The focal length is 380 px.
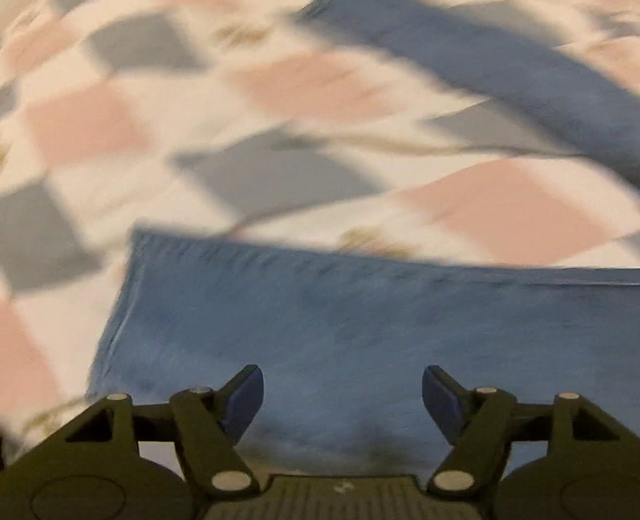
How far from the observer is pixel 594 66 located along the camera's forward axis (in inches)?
15.88

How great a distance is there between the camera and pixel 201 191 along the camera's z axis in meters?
0.338

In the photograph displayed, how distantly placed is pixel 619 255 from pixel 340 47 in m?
0.409

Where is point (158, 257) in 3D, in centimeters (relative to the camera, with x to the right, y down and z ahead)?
(-14.4, -0.3, 31.6)

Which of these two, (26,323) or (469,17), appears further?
(469,17)

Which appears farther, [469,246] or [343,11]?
[343,11]

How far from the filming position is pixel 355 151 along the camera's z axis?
36.6 centimetres

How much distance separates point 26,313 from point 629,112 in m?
0.770

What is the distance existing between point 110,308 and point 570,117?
544mm

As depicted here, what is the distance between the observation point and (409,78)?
1.363ft

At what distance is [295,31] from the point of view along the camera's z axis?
44.5 cm

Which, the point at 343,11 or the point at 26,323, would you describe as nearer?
the point at 26,323

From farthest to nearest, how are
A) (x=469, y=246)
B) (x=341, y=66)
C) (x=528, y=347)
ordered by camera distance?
(x=341, y=66)
(x=469, y=246)
(x=528, y=347)

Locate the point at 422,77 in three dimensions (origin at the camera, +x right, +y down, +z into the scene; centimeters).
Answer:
(12.3, -22.8, 41.8)

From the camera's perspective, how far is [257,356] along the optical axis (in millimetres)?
294

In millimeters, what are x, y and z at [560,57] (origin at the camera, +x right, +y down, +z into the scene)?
(342, -303, 412)

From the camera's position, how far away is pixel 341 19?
45.7cm

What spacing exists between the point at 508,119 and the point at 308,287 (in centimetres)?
30.4

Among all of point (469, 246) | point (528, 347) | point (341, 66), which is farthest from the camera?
point (341, 66)

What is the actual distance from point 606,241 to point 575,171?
0.091 metres

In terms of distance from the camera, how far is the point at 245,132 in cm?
38.2

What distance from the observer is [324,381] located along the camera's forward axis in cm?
28.3
